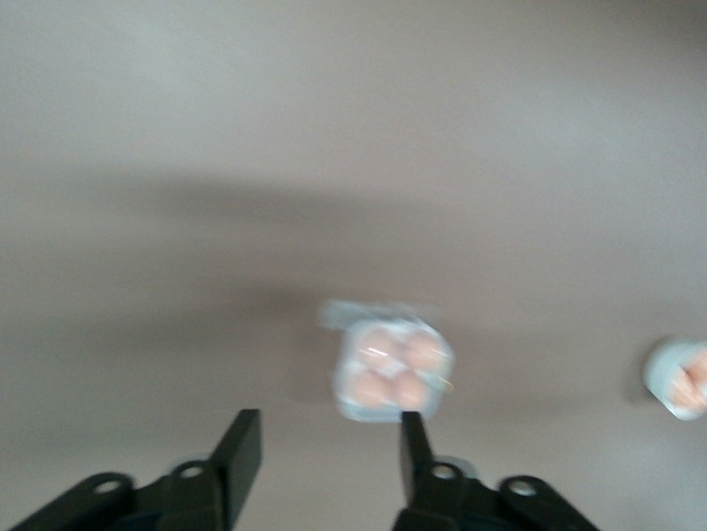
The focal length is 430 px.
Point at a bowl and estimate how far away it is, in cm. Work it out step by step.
Location: (676, 378)
Edges: (674, 339), (674, 415)
Apparent size = 415 - 339 = 76 px
True size ≈ 12.2 cm
Depth = focal length × true size / apparent size = 430 × 12.2 / 76 = 69.0 cm
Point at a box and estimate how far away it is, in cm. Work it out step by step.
Location: (391, 371)
Edges: (388, 306), (388, 422)
Apparent size = 422 - 306 = 116 px
True size ≈ 13.2 cm
Depth = focal length × true size / apparent size = 430 × 13.2 / 116 = 48.9 cm
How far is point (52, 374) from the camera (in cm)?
37.8
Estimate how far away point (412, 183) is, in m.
0.431
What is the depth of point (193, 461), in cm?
11.7
